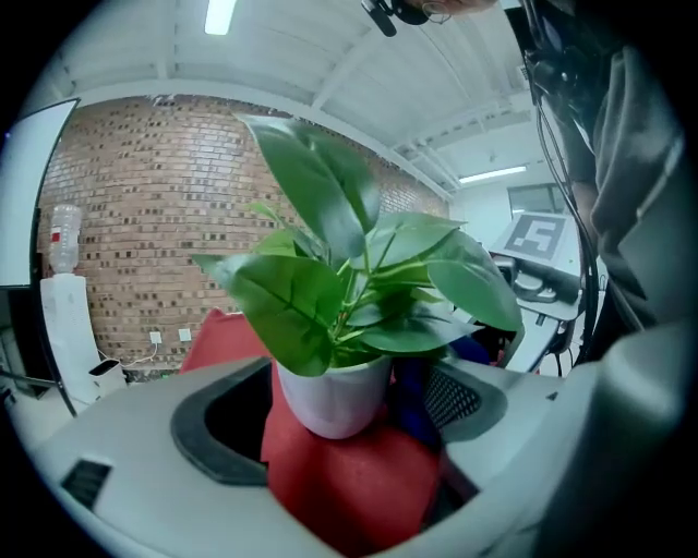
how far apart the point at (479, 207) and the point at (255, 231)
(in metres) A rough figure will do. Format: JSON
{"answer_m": 4.76}
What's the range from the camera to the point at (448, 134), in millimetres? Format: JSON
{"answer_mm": 2043}
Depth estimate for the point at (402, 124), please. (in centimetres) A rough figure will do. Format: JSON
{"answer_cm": 198}
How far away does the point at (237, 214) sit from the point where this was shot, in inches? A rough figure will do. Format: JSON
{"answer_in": 46}
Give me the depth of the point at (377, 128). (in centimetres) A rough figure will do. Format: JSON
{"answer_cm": 209}
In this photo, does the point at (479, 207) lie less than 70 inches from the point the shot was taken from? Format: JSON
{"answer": false}
